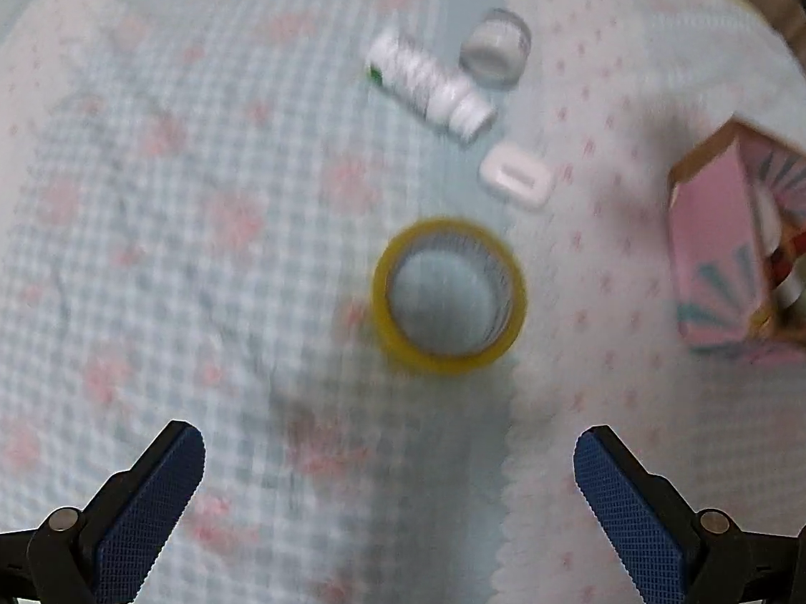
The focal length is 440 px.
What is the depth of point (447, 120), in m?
0.316
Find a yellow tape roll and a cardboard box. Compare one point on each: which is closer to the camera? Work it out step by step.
Yellow tape roll: pixel (456, 237), depth ≈ 30.1 cm
Cardboard box: pixel (722, 279), depth ≈ 26.5 cm
Comparison: 26.5 < 30.1
Closer to the camera: cardboard box
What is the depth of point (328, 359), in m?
0.295
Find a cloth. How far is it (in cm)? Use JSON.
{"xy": [126, 198], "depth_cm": 30.6}
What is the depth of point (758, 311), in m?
0.227
